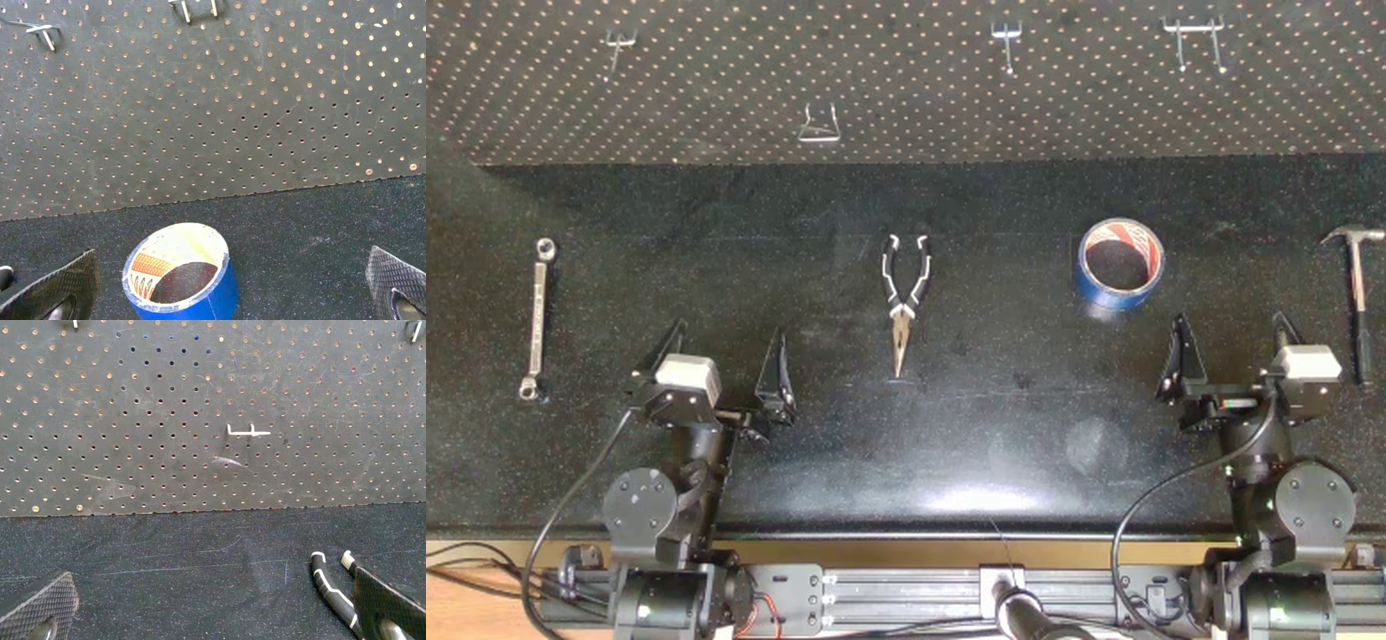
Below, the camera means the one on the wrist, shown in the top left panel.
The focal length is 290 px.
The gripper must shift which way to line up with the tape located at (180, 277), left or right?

left

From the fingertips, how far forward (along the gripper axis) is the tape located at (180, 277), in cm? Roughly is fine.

around 12 cm

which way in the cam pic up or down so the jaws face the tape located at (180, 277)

down

